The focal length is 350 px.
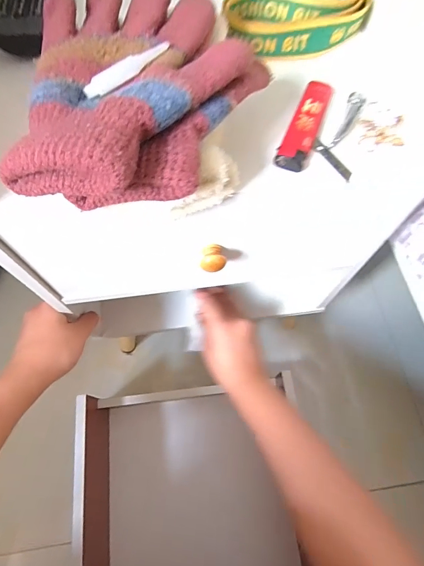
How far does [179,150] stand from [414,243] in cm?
29.9

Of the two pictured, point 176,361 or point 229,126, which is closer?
point 229,126

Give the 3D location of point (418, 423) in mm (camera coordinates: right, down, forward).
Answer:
(336, 229, 573)

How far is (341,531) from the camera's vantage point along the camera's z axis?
0.279 metres

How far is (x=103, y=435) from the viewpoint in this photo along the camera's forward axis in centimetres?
51.3

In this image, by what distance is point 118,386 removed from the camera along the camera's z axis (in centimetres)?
60.0

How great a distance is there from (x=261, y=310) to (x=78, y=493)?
316 millimetres

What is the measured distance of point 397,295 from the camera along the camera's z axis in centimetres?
61.0

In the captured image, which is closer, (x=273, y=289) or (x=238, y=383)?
(x=238, y=383)

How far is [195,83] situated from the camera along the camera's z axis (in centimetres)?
17.5

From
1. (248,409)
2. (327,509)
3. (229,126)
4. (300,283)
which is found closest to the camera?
(229,126)

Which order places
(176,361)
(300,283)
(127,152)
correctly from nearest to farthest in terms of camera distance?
1. (127,152)
2. (300,283)
3. (176,361)

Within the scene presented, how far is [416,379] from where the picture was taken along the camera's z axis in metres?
0.578

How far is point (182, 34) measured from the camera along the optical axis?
20.7 centimetres

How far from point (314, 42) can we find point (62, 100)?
7.82 inches

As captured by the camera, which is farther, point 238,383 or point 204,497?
point 204,497

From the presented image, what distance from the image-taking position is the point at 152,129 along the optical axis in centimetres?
16.8

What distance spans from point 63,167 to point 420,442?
654mm

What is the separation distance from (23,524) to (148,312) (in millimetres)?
432

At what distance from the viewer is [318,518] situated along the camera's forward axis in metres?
0.296

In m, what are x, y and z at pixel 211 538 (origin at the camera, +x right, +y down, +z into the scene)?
(0.000, 0.408, 0.563)

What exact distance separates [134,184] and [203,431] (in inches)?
21.41

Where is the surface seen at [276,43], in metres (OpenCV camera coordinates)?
(0.049, -0.181, 0.265)
